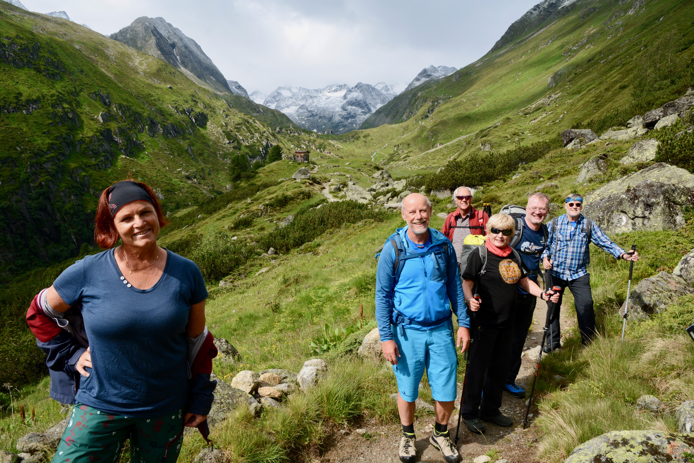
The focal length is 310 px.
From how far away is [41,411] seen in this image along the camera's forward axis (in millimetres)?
6602

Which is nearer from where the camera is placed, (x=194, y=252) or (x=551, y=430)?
(x=551, y=430)

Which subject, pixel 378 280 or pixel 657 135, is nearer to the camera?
pixel 378 280

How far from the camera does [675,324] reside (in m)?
4.84

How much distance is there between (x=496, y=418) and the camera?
4.35 meters

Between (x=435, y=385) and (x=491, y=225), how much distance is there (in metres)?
2.15

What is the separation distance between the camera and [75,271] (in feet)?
7.13

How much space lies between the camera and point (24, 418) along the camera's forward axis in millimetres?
4270

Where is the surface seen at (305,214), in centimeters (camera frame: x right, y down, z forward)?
(-430, -170, 3139)

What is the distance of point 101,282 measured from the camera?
7.04 feet

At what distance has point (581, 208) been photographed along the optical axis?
22.5 ft

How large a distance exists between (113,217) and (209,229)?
1321 inches

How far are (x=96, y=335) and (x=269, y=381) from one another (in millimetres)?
3776

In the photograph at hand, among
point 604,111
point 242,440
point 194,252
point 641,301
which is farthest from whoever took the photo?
point 604,111

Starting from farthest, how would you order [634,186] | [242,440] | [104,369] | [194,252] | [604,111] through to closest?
[604,111] → [194,252] → [634,186] → [242,440] → [104,369]

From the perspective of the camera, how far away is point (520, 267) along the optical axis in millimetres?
4074

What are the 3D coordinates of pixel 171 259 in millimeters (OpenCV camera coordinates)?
(-1383, 218, 2418)

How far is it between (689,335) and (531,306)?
1677mm

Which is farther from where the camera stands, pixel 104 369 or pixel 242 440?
pixel 242 440

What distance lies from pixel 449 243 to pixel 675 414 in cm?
282

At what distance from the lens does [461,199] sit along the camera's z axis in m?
6.57

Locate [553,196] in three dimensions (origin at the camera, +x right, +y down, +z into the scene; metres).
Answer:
(11.04, -1.86, 16.39)

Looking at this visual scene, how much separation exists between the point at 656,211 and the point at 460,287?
8.87 meters
